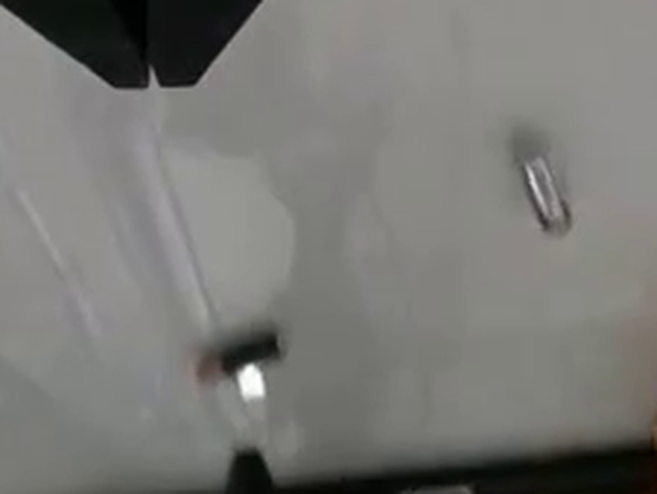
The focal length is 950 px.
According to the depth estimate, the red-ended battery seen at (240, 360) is 47.9 centimeters from the camera.
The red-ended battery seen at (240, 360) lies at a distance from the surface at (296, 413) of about 8.7 centimeters.
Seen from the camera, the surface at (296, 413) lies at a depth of 55.3 centimeters.
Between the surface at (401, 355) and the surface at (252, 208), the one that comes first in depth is the surface at (252, 208).
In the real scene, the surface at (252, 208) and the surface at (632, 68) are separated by 15.9 centimeters, point to point.
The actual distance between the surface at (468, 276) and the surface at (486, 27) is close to 15.4 centimeters.
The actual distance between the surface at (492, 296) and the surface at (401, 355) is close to 6.5 centimeters.
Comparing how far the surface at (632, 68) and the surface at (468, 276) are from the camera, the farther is the surface at (468, 276).
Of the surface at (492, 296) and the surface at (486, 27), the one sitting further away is the surface at (492, 296).
